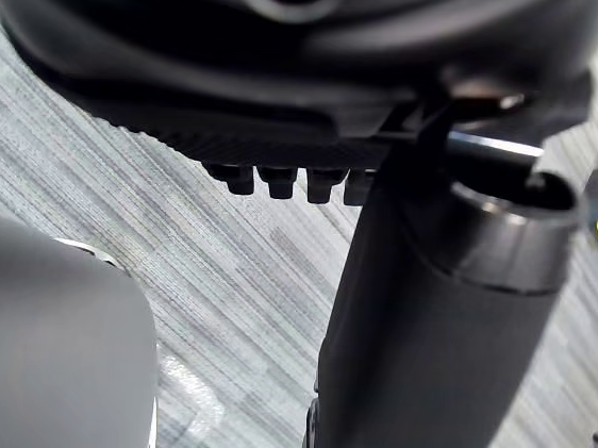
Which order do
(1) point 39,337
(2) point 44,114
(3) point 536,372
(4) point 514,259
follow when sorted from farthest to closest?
(3) point 536,372 → (2) point 44,114 → (1) point 39,337 → (4) point 514,259

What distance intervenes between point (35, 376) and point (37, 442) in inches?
1.01

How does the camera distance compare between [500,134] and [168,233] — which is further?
[168,233]

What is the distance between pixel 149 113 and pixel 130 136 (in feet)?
2.049

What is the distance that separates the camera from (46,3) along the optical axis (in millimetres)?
45

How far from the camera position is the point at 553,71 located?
0.131 feet

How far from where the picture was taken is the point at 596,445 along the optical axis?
2.896ft

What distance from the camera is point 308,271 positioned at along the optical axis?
0.704 m

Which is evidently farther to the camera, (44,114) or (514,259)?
(44,114)

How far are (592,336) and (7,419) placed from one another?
1.318 metres

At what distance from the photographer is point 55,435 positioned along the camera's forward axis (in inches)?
5.19

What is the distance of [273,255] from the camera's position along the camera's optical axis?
0.678 metres

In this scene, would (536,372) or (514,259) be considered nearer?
(514,259)

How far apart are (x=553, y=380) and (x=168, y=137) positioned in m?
1.197

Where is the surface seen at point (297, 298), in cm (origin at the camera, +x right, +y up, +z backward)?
(-0.4, -16.4, -68.6)

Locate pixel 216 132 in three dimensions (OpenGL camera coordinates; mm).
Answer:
(-15, 16, -59)

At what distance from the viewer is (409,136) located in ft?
0.161

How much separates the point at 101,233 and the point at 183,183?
0.164m

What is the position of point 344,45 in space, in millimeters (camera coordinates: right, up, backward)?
(6, 22, -41)

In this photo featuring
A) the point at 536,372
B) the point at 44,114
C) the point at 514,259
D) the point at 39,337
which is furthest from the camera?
the point at 536,372

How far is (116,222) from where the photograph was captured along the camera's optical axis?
569mm

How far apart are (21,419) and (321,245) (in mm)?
626

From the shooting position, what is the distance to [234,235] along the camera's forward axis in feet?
2.134
